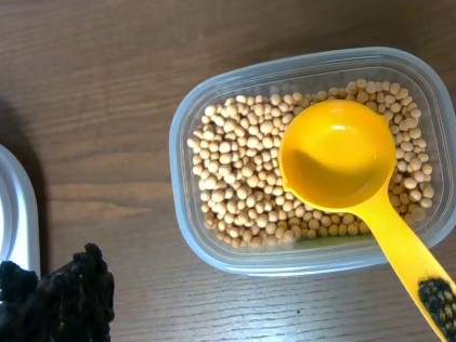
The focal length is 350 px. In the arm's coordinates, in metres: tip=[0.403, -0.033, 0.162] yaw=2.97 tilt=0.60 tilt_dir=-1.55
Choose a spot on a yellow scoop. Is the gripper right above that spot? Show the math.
Yellow scoop: at (337, 157)
Spot straight below the gripper: (299, 235)
Gap right in the picture ~ 0.023 m
Gap up in the picture ~ 0.047 m
Picture right, in the arm's axes = (cos(yaw), sin(yaw)) = (cos(2.97), sin(2.97)) = (-0.985, 0.171)
Picture up, in the arm's axes = (-sin(yaw), cos(yaw)) = (-0.171, -0.985)
Move = gap right * picture right + gap up * picture up = 0.023 * (-0.985, 0.171) + 0.047 * (-0.171, -0.985) = (-0.031, -0.042) m
New position = tip + move = (0.403, -0.033) + (-0.031, -0.042) = (0.372, -0.075) m
Length of the move = sqrt((-0.031)**2 + (-0.042)**2) = 0.052 m
Lined up (within 0.02 m)? 0.052 >= 0.02, so no
